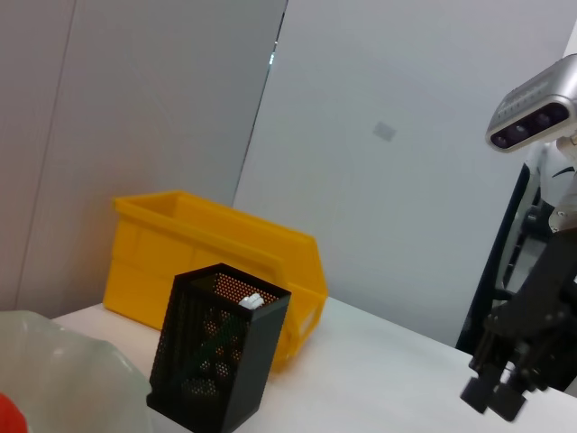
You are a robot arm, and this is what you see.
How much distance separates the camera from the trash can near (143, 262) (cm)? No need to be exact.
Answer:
55
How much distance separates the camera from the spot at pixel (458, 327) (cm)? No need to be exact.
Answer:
84
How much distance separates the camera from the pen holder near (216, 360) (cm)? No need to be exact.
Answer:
41
